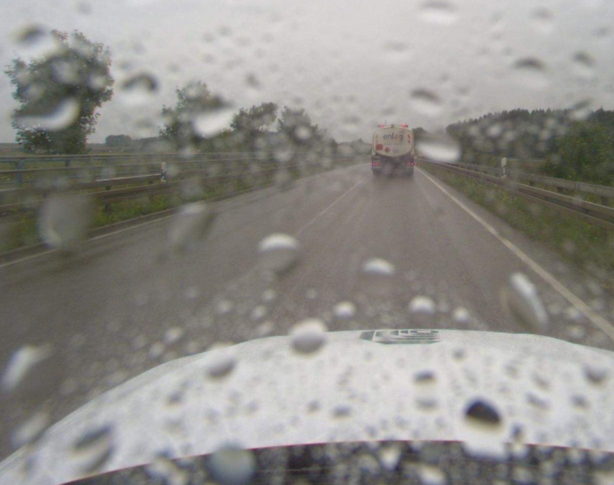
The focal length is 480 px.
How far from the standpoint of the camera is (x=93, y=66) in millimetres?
20261

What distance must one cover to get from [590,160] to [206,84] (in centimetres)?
2375

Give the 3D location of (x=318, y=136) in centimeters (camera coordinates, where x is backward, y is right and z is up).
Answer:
(-7076, 180, 1539)

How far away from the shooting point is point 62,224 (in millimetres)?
10163

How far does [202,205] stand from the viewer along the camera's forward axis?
15649mm

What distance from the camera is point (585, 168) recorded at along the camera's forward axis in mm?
18818

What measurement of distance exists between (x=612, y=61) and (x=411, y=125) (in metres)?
21.7

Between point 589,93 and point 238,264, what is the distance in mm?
5094

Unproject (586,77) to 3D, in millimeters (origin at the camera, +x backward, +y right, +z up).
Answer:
(-5232, 3418, 1941)

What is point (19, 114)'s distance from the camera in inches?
796

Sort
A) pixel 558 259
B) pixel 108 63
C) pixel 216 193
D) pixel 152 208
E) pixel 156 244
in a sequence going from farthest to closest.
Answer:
pixel 108 63
pixel 216 193
pixel 156 244
pixel 152 208
pixel 558 259

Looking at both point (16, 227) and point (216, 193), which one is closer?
point (16, 227)

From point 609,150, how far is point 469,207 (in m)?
10.5

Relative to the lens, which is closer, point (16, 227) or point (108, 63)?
point (16, 227)

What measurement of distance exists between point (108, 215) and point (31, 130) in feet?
40.4

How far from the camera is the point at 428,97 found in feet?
83.7

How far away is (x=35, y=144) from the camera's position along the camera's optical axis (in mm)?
20933

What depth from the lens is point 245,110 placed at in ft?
141

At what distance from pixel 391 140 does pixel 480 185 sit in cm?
1288

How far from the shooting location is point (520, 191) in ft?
40.7

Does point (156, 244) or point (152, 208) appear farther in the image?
point (156, 244)

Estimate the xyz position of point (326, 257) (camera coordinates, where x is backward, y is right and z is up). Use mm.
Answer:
(-7008, 317, -193)

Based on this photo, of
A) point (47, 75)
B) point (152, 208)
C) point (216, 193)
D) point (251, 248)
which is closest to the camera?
point (251, 248)
